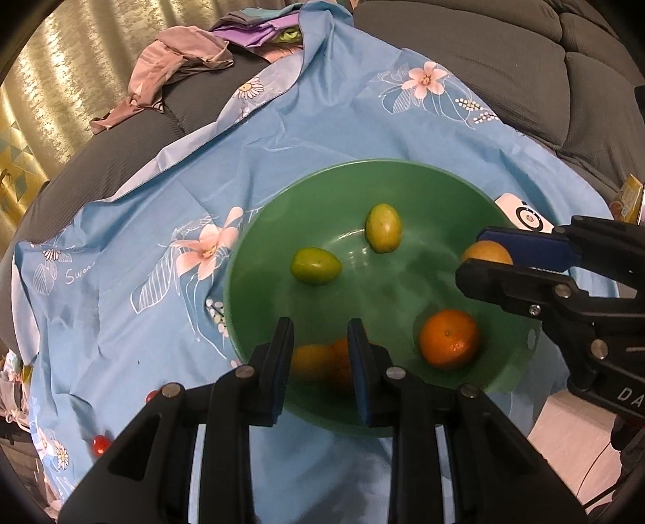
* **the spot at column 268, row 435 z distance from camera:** 0.151 metres
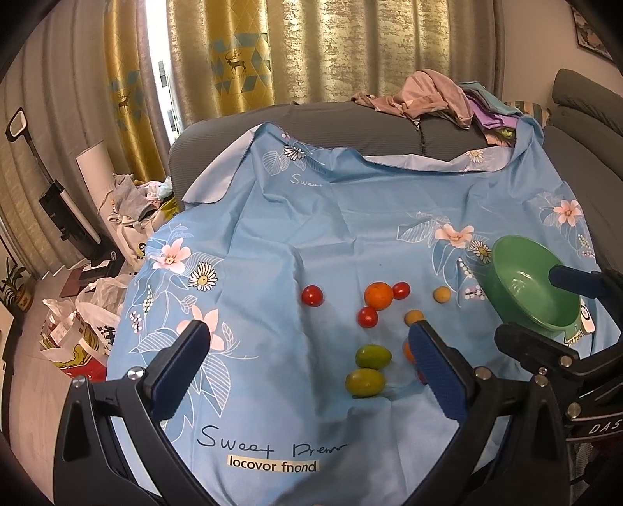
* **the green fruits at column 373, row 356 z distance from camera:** 0.257 metres
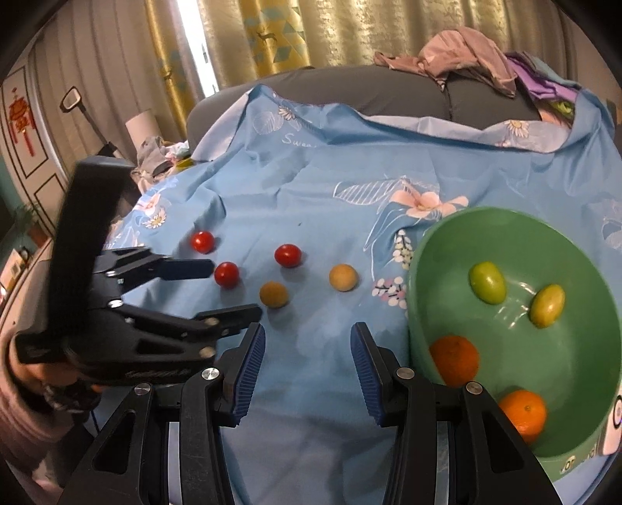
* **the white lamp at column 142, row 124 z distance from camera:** 0.798 metres
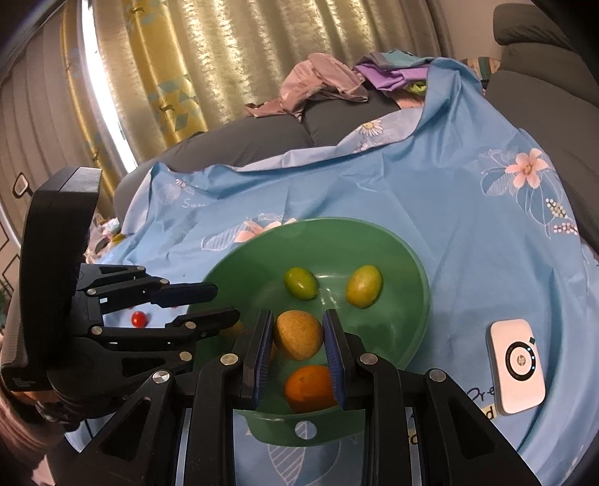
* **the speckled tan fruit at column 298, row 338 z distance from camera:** 0.105 metres
